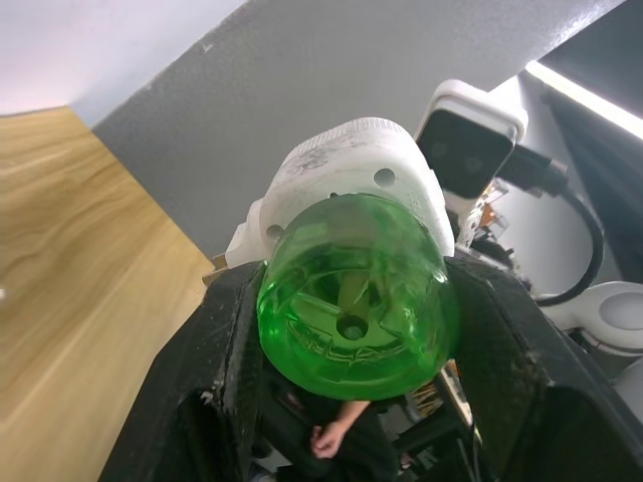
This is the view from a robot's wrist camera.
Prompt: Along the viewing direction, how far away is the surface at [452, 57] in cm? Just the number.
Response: 70.5

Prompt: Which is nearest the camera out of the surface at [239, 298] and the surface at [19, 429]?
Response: surface at [239, 298]

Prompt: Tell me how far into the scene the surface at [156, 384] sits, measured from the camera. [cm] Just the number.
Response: 6.1

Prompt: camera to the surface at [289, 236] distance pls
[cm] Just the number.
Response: 9.5

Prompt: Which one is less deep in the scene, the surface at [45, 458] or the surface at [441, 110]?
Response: surface at [441, 110]

